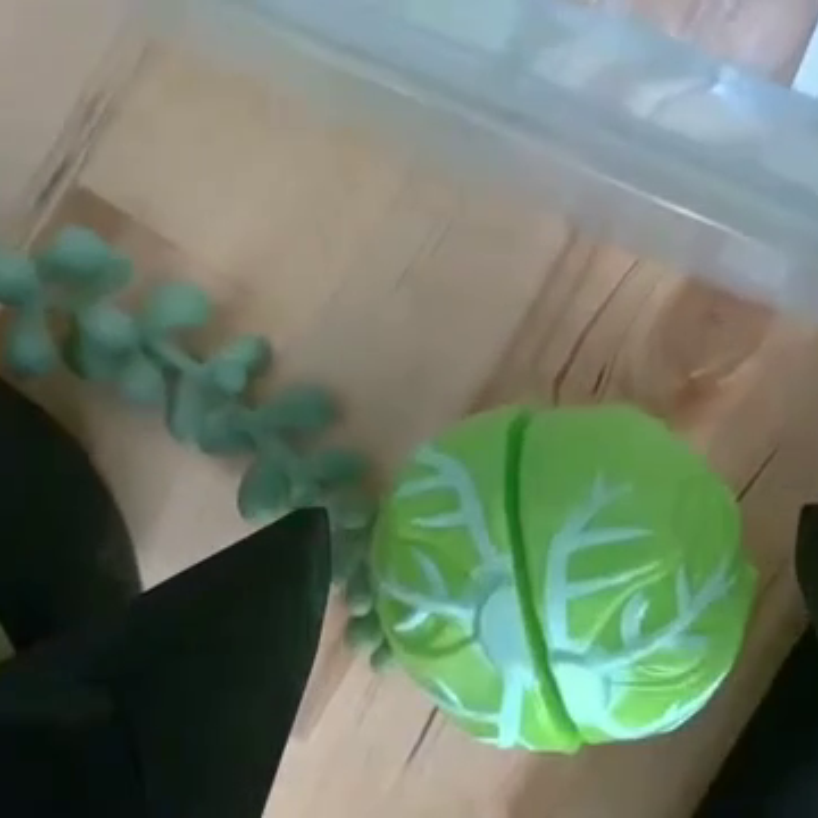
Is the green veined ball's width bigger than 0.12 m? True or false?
false

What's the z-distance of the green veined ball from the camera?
0.089 m

